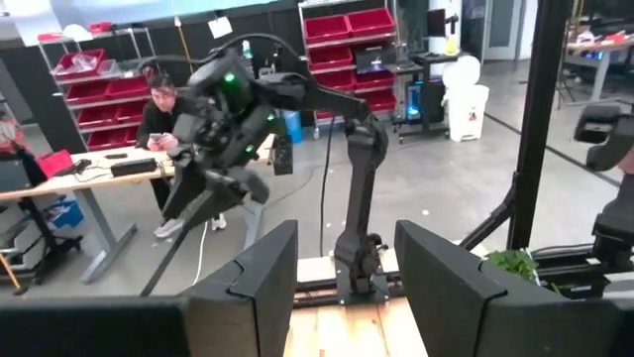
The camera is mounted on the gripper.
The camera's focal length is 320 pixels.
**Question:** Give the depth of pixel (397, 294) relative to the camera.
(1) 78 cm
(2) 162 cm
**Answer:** 1

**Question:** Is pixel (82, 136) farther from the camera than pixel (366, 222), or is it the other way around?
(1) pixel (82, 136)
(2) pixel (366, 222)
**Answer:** 1

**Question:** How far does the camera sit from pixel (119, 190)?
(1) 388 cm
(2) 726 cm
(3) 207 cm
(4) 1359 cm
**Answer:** 1

